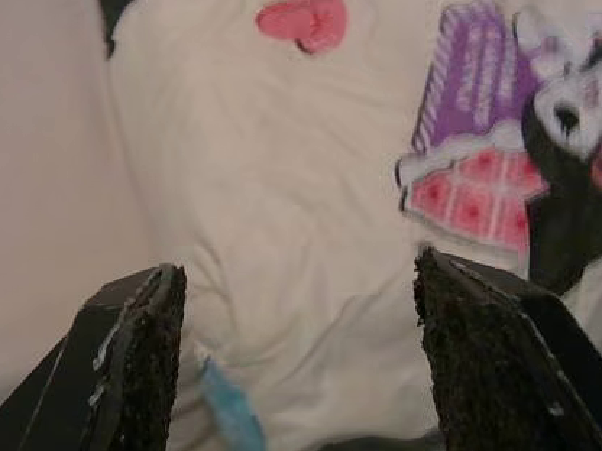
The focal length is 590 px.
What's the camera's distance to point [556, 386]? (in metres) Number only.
0.068
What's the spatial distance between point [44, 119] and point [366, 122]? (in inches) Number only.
9.9
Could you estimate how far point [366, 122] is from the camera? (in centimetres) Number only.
38.6
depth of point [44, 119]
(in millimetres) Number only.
441
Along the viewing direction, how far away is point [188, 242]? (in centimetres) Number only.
35.5
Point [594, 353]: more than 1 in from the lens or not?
Yep
